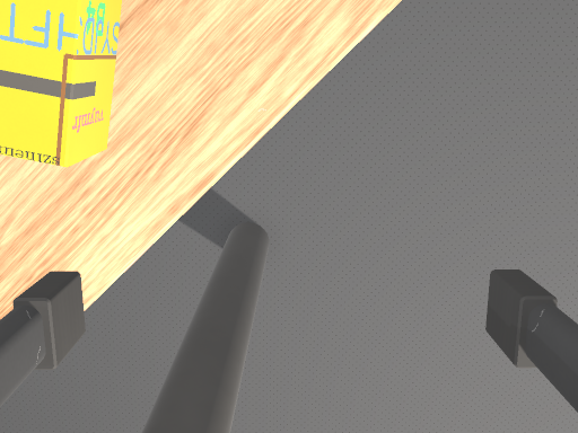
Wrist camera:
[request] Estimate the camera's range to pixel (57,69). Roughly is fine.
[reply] Maybe 194 millimeters.
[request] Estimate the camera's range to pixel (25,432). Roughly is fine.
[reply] Maybe 1374 millimeters.
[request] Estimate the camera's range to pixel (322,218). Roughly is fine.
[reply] Maybe 1200 millimeters.
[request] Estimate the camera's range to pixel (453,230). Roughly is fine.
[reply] Maybe 1198 millimeters.
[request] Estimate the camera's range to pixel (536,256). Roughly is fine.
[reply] Maybe 1208 millimeters.
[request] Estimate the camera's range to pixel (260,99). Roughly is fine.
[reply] Maybe 237 millimeters.
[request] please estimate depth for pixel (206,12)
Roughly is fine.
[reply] It's 228 millimeters away.
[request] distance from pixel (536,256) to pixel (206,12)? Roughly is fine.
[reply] Close to 1142 millimeters.
